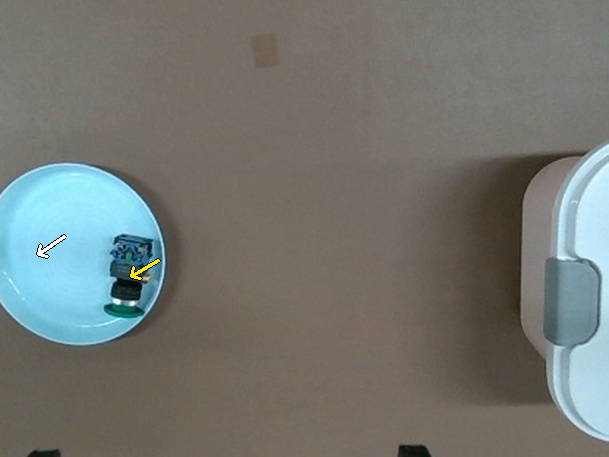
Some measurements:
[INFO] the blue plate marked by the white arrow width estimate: 188 mm
